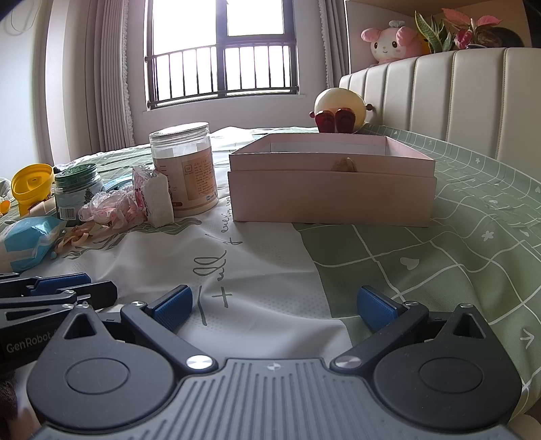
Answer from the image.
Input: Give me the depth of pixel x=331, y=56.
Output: Approximately 1754 millimetres.
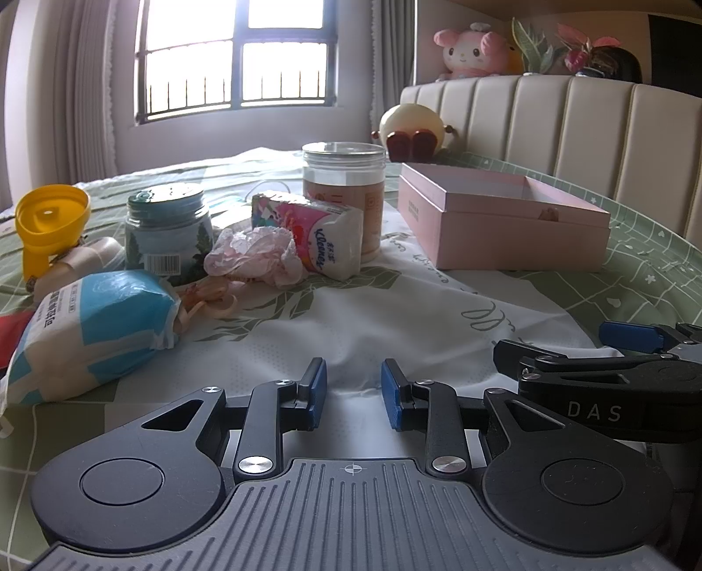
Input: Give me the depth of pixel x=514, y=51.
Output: Approximately 1049 millimetres.
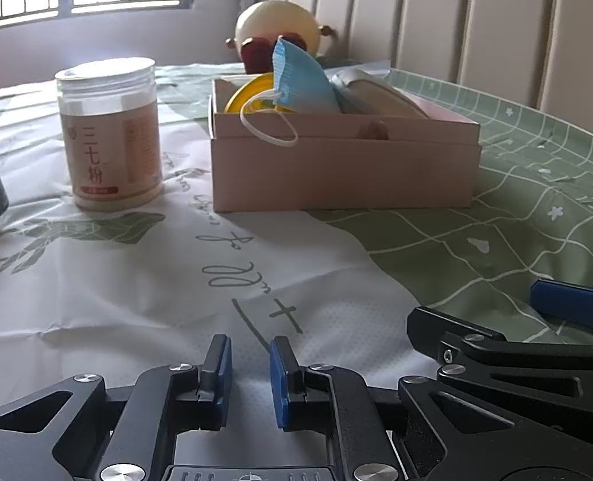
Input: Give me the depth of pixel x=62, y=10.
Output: Approximately 1729 millimetres.
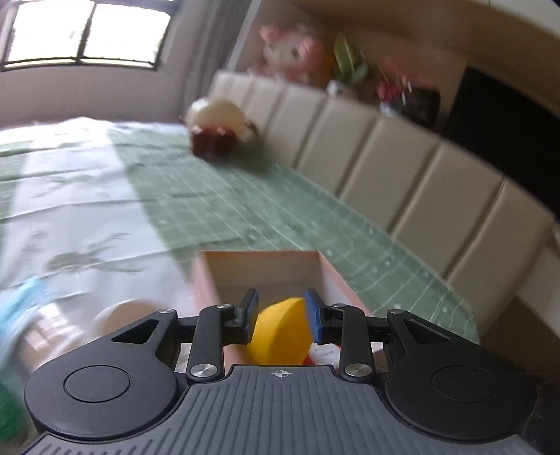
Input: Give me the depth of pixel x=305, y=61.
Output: Approximately 1094 millimetres.
